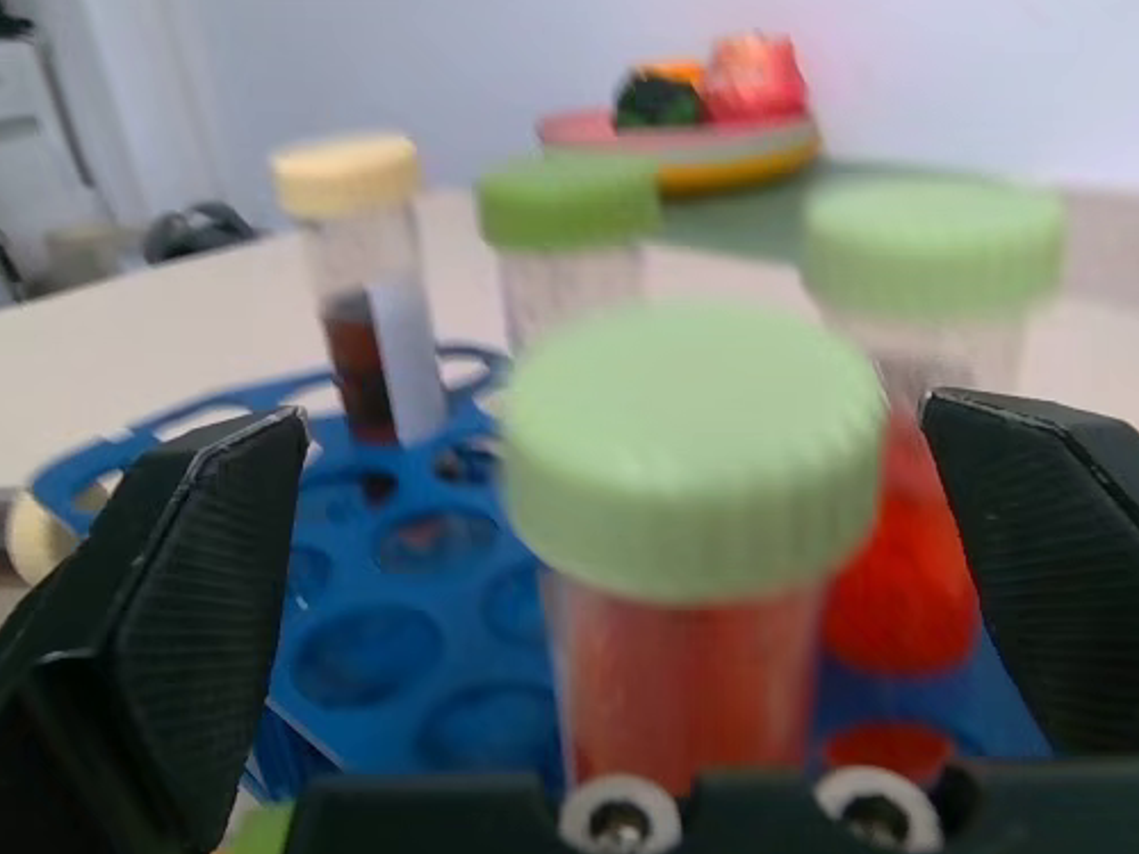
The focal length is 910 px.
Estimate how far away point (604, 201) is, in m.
0.152
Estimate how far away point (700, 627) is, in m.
0.079
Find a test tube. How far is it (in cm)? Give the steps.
Location: (693, 449)
Opposite edges: (534, 549), (853, 549)
Span in pixels = 853 - 534 = 319 px
Actual span: about 2.7 cm
Depth = focal length * actual span / span in pixels = 910 * 2.7 / 319 = 7.7 cm
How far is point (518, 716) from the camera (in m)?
0.145
